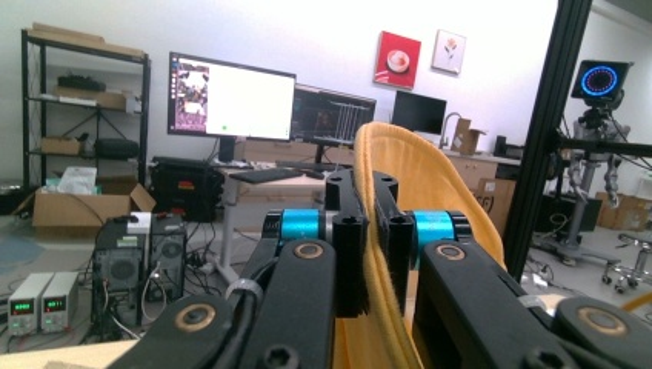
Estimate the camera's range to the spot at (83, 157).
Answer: Roughly 248.2 cm
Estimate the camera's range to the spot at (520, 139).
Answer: Roughly 435.5 cm
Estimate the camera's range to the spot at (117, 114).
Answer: Roughly 280.0 cm
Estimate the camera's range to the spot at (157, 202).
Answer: Roughly 264.8 cm
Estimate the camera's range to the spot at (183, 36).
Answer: Roughly 280.2 cm
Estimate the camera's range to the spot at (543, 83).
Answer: Roughly 134.6 cm
